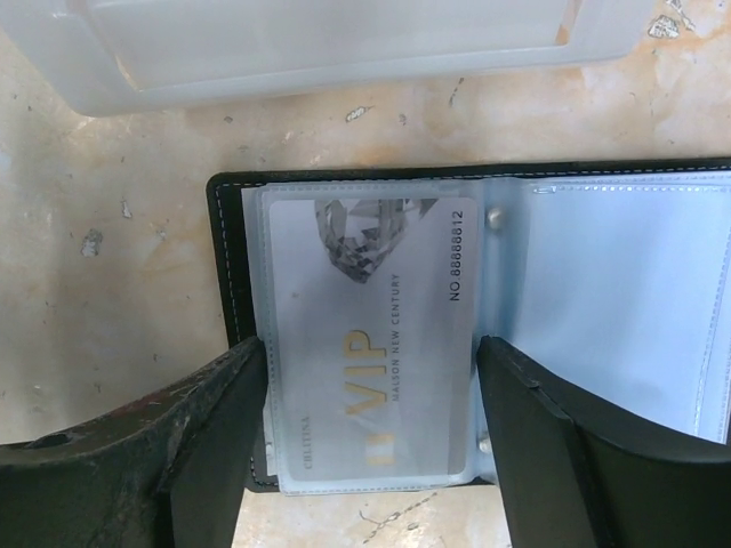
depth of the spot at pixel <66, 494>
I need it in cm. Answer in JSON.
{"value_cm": 5.6}
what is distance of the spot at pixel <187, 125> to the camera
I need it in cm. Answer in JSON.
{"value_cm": 13.9}
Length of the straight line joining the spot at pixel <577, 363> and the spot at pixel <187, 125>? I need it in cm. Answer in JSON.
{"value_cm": 13.1}
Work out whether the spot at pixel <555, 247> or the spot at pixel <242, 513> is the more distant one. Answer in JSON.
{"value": "spot at pixel <242, 513>"}
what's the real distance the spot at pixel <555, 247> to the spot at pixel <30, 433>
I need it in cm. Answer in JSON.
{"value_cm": 17.6}
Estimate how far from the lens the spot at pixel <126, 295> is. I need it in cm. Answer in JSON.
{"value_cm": 15.2}
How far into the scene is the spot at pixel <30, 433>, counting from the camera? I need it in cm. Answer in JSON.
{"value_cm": 16.5}
